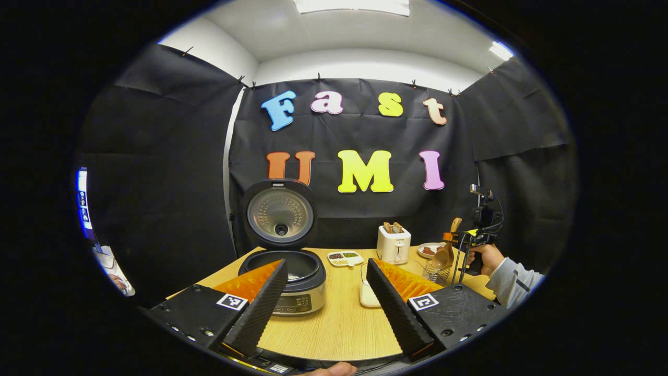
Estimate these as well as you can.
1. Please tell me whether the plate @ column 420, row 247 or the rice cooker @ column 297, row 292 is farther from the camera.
plate
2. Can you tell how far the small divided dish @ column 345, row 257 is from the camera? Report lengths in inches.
27.5
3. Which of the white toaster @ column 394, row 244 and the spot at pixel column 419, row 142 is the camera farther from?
spot at pixel column 419, row 142
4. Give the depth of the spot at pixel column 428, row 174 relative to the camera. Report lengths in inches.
35.3
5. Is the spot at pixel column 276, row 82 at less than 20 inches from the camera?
no
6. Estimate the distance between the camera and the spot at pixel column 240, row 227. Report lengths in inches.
37.0
